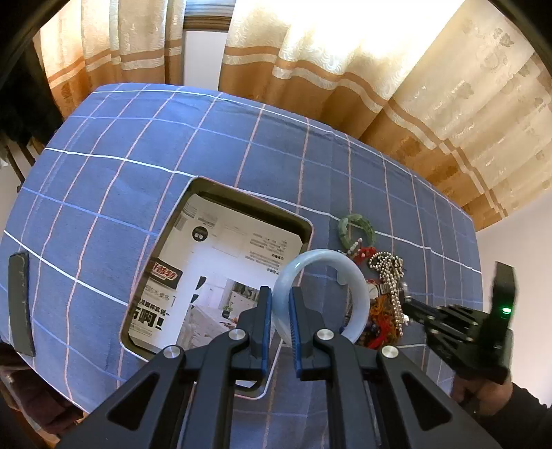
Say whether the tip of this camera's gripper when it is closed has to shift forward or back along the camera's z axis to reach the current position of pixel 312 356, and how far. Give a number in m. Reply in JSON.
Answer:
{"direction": "back", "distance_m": 0.060}

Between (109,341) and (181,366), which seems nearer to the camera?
(181,366)

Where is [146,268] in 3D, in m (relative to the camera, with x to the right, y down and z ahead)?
(-0.128, 0.029, 0.177)

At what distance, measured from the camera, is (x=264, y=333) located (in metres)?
0.080

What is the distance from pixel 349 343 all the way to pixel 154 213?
0.253m

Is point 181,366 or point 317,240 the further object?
point 317,240

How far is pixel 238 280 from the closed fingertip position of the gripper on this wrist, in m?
0.118

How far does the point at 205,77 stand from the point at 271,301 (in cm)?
88.3

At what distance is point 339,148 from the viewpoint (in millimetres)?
362

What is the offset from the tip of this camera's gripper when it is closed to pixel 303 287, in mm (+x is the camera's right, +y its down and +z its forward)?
(32, 26, 126)

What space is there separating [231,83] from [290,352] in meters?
0.752

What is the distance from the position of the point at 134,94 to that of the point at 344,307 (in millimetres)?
546

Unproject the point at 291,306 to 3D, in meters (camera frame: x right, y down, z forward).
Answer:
(0.007, 0.034, 0.101)

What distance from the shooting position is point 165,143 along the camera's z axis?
26.8 cm

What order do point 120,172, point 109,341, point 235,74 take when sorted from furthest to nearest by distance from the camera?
point 235,74 > point 120,172 > point 109,341

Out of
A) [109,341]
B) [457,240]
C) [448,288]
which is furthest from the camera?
[457,240]

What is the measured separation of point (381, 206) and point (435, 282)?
0.642ft

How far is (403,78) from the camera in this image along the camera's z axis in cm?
42.4

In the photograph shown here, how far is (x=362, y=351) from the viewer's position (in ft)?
0.231

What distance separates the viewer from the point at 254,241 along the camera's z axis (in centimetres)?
25.8

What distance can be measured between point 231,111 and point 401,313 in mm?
436

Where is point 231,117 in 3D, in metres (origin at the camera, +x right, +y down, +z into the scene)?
(-0.080, -0.207, 0.318)

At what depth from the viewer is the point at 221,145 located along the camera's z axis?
0.294 meters

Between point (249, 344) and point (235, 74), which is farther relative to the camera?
point (235, 74)

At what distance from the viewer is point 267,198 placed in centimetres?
28.7

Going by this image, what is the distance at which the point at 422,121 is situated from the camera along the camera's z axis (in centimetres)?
55.4

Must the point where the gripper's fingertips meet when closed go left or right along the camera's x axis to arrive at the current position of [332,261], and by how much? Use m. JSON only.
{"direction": "right", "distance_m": 0.037}
